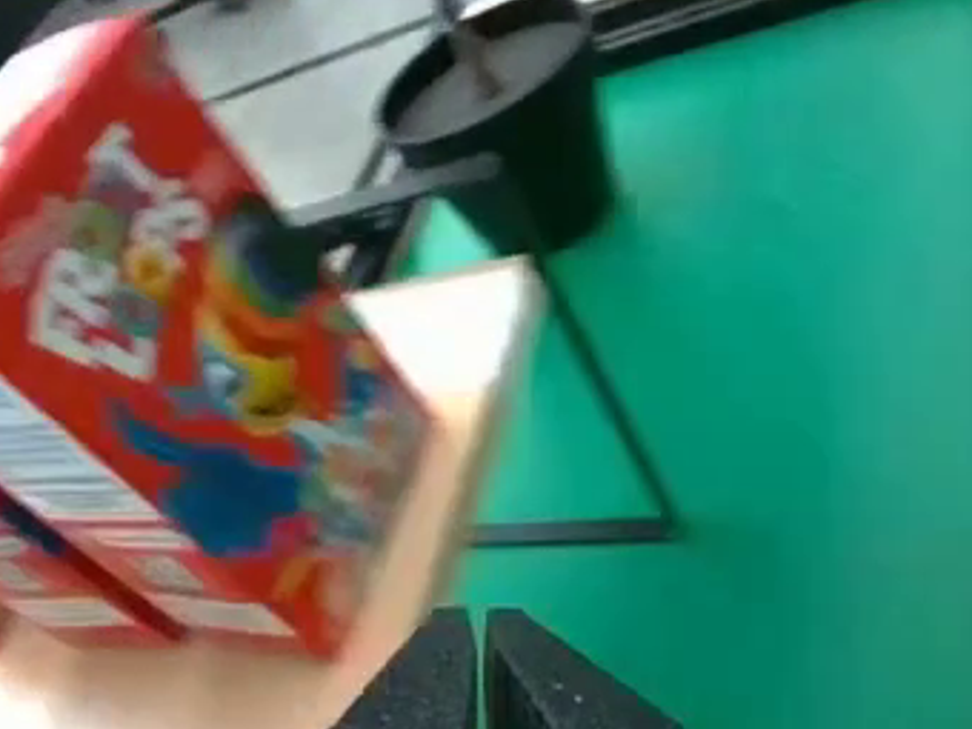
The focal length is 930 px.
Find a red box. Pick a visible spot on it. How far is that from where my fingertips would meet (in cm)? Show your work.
Where the fingertips would meet: pixel (479, 648), depth ≈ 11.0 cm
Red box: pixel (84, 307), depth ≈ 15.8 cm
Ahead = object depth - fingertip depth = 15.8 - 11.0 = 4.8 cm
Right of the fingertips ≈ -6.3 cm
Down from the fingertips ≈ -5.0 cm
Distance = √(ahead² + right² + down²) = √(4.8² + (-6.3)² + (-5.0)²) = 9.4 cm
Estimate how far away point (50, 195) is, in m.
0.153
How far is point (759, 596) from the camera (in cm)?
33.1
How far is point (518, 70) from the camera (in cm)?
47.0
